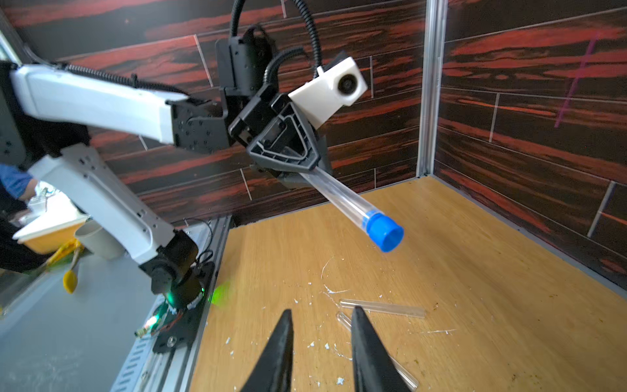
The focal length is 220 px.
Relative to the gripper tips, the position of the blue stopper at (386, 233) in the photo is higher.
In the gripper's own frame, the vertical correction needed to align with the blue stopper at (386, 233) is 2.0 cm up.
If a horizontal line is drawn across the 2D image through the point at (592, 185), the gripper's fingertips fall below it.
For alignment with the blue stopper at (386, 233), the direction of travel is right.
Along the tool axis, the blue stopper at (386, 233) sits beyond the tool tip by 3.1 cm.
